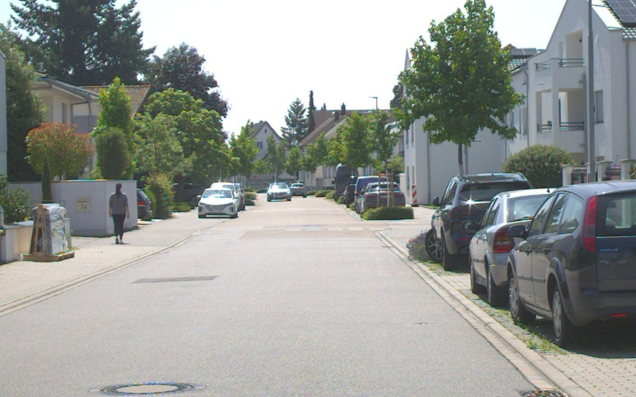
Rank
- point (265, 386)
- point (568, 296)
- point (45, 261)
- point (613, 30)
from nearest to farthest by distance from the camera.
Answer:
point (265, 386) < point (568, 296) < point (45, 261) < point (613, 30)

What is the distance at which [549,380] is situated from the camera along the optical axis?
13822 millimetres

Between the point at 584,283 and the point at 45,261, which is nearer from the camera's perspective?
the point at 584,283

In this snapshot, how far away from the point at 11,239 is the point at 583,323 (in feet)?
71.6

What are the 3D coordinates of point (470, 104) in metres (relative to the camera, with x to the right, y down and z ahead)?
(3.16, -1.94, 34.97)

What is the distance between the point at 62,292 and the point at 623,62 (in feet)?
158

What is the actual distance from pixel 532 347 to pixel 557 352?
737 mm

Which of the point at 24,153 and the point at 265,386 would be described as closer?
the point at 265,386

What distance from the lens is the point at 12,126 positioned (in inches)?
2297

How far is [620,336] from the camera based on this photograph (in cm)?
1522

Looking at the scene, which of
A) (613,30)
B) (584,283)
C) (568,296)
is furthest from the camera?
(613,30)

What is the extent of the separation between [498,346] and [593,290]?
2.39 meters

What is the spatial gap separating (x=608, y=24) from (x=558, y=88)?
4367 millimetres

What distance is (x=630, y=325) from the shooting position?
14.4 meters

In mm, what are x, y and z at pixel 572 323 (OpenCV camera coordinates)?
(2293, 1122, 15149)

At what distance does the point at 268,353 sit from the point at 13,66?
43841 mm

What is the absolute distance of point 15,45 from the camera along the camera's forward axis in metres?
61.9

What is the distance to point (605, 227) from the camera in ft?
48.6

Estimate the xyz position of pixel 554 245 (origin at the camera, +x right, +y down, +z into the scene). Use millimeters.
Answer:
(2328, 455, 16542)

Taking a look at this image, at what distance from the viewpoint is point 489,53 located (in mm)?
34531

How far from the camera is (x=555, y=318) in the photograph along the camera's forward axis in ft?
53.6

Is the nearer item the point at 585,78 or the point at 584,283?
the point at 584,283

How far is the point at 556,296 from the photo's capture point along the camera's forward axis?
1594 centimetres
